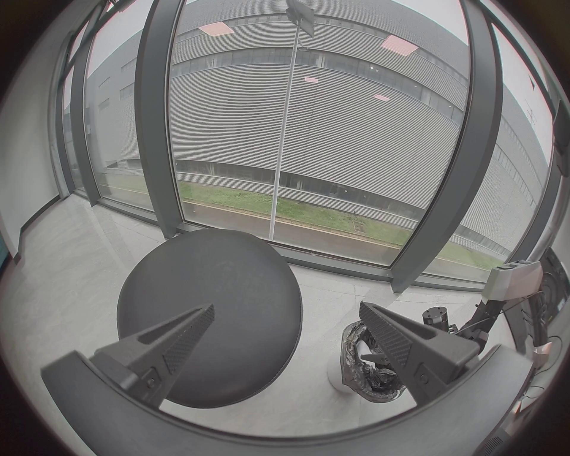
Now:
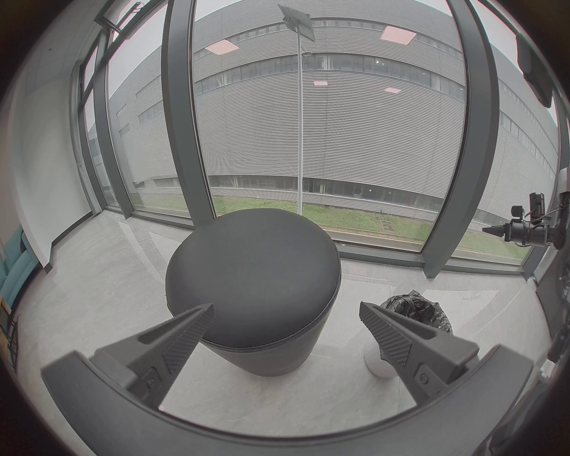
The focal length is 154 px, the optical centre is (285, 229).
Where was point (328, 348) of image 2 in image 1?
[291, 363]
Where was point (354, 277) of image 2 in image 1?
[321, 290]
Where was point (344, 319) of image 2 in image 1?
[309, 334]
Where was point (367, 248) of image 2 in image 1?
[337, 259]
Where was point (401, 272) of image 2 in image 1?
[368, 285]
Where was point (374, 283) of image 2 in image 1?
[341, 296]
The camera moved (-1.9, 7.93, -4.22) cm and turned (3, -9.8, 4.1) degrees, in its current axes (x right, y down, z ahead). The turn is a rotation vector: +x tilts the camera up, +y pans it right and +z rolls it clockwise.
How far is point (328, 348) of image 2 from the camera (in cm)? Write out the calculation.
Match in image 1: (291, 363)
Lens distortion: too large to triangulate
Estimated depth ≈ 46.4 cm
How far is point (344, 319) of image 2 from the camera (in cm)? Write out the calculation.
Match in image 1: (309, 334)
Lens distortion: too large to triangulate
Estimated depth ≈ 55.0 cm
